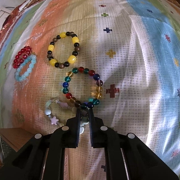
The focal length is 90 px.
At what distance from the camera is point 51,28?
0.172 m

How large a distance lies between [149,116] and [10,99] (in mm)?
297

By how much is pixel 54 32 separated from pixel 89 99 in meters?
0.178

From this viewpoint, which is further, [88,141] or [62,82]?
[62,82]

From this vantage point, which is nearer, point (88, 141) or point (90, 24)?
point (88, 141)

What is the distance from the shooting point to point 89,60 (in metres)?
0.133

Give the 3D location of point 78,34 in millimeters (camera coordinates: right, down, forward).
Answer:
(-21, -109, 147)

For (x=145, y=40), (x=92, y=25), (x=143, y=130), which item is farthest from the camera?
(x=92, y=25)

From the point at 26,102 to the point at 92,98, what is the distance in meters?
0.137

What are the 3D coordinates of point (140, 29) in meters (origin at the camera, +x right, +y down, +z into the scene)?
(0.101, -0.119, 0.122)

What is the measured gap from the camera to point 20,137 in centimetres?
9.6

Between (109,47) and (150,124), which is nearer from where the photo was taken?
(150,124)

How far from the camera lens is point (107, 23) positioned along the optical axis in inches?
5.46

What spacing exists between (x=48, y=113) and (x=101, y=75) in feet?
0.332

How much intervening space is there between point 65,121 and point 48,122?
3.3cm

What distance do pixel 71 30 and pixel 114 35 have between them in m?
0.090

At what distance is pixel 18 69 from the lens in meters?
0.168

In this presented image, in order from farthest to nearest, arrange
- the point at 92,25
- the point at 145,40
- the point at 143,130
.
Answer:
1. the point at 92,25
2. the point at 145,40
3. the point at 143,130

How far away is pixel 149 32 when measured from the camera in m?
0.117

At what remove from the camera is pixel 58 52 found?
15.0 cm

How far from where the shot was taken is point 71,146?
2.45 inches

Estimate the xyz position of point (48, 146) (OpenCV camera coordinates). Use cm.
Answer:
(-3.7, 5.1, 6.0)

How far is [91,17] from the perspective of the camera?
0.490 feet
